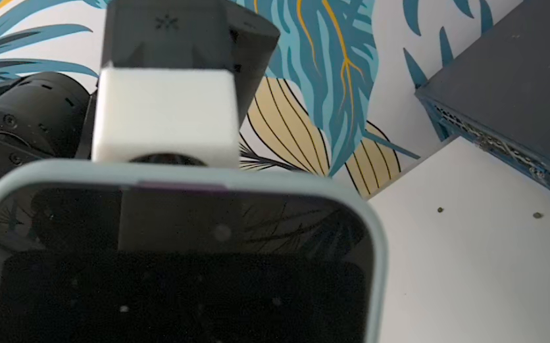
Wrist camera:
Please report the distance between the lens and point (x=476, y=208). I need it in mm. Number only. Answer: 471
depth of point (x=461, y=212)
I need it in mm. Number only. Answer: 478
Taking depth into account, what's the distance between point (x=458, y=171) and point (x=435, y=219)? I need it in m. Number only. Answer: 0.065
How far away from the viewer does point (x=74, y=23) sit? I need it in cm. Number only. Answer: 51.4
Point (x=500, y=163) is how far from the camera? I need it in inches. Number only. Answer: 19.6
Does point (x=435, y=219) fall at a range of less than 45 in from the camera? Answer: Yes
